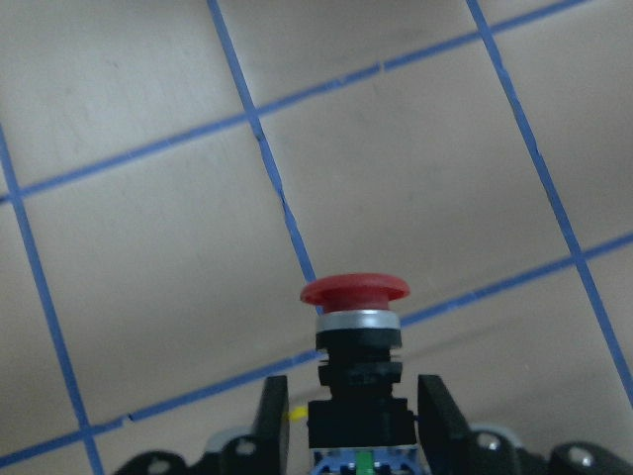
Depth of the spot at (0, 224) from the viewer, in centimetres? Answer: 43.9 centimetres
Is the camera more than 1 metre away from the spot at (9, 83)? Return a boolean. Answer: false
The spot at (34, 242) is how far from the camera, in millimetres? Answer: 437 millimetres
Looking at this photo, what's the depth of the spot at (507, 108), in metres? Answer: 0.439 metres
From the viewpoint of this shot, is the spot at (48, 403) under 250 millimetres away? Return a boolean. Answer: false
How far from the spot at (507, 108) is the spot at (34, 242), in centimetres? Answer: 46.9 centimetres
